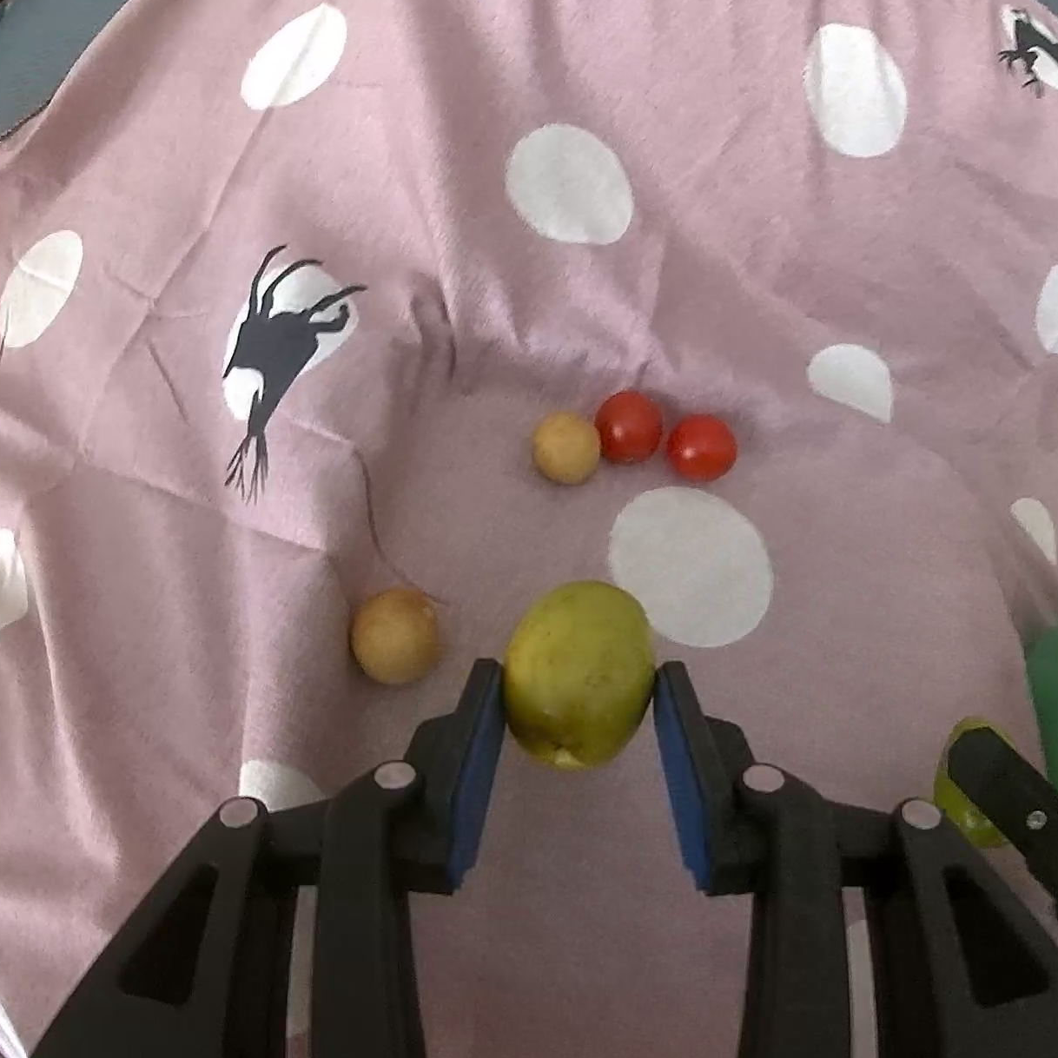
Suppose scene points in front of the lens get negative z values. Which object's z is the maximum of the two, the yellow-green fruit at (x=578, y=672) or the small tan fruit at (x=565, y=446)?
a. the yellow-green fruit b. the small tan fruit
a
Working up from the photo's lower edge, would the small tan fruit at (x=565, y=446) be met later than the yellow-green fruit at (x=578, y=672)?
a. yes b. no
a
